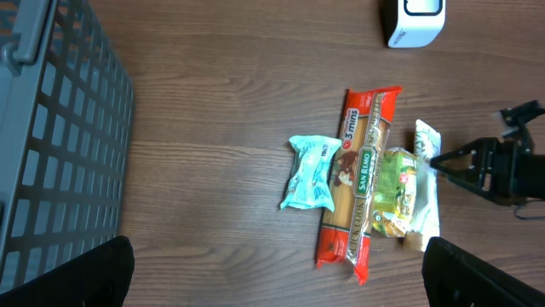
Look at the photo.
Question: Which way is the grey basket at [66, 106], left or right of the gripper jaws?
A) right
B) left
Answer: B) left

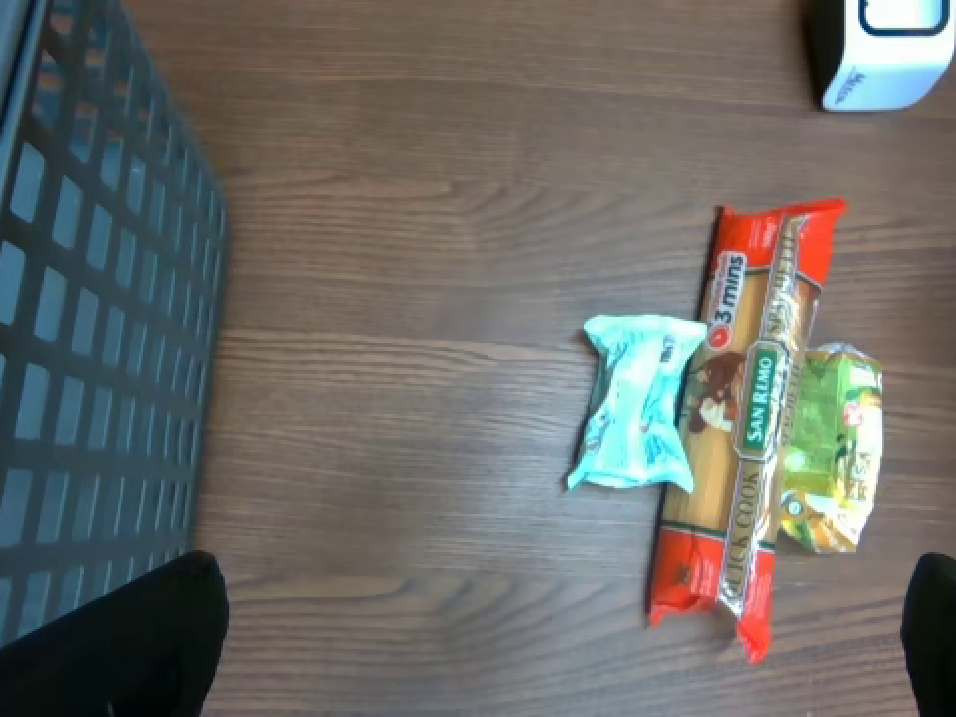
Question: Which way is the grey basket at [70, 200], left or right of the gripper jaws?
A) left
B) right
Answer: A) left

